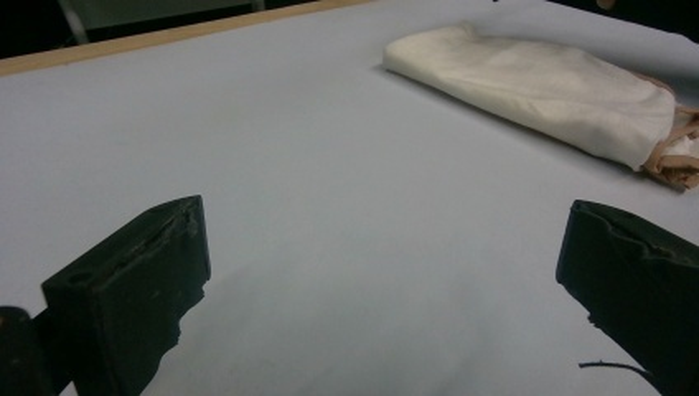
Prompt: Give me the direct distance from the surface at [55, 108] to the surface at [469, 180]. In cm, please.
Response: 28.5 centimeters

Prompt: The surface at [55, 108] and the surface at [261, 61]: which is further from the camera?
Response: The surface at [261, 61]

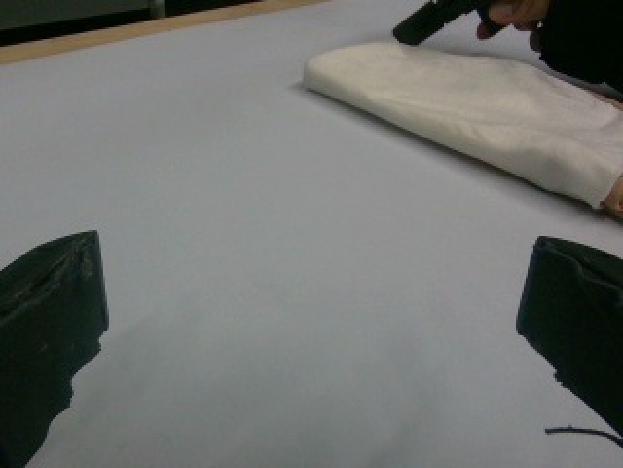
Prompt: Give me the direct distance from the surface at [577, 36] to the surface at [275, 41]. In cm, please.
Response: 24.5 centimeters

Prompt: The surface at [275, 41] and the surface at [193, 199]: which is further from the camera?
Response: The surface at [275, 41]

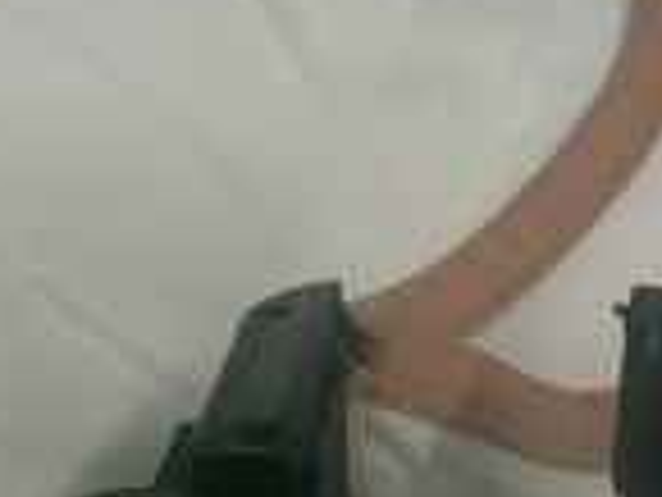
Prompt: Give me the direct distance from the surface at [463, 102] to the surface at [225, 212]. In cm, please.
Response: 4.5 centimeters

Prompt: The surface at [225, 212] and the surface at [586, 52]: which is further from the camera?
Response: The surface at [586, 52]

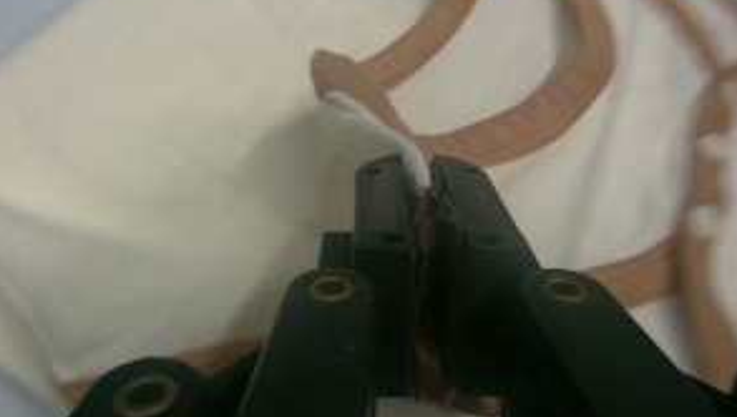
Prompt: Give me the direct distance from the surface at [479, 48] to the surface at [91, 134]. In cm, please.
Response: 11.9 centimeters

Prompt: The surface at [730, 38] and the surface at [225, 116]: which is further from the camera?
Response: The surface at [730, 38]

